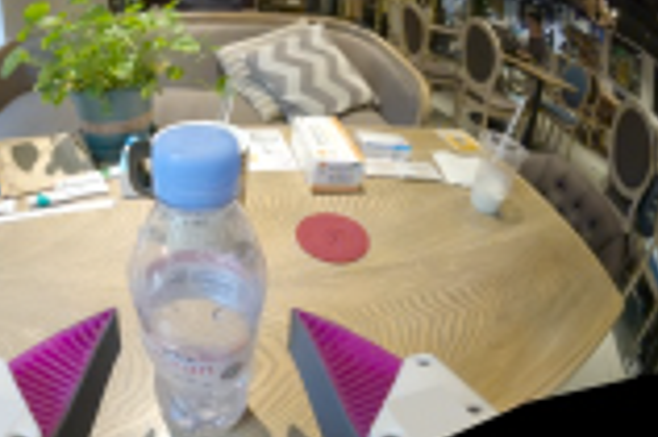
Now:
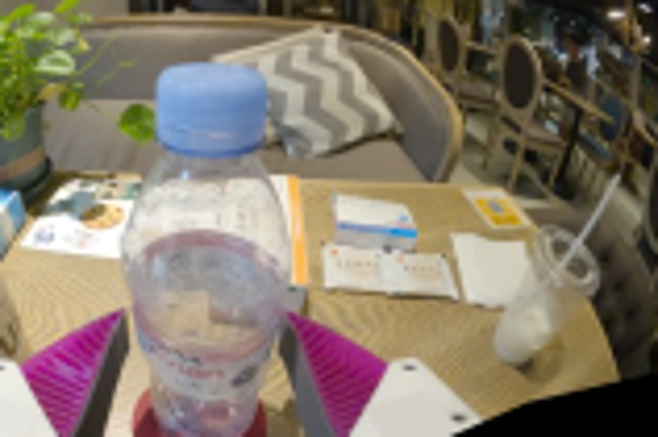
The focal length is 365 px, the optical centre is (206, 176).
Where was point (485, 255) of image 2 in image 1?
[455, 163]
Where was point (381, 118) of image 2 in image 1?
[362, 93]
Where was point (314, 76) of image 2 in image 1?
[306, 61]
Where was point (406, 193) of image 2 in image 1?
[396, 131]
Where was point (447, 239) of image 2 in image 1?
[429, 154]
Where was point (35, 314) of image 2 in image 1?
hidden
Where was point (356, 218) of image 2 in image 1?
[372, 141]
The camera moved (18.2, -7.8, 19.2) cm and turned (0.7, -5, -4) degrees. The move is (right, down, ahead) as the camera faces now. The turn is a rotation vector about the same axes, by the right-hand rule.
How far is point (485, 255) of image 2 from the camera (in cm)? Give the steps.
Match in image 1: (455, 163)
Lens distortion: too large to triangulate
Depth ≈ 33.0 cm
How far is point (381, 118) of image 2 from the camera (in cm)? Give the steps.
Match in image 1: (362, 93)
Lens distortion: too large to triangulate
Depth ≈ 105.1 cm
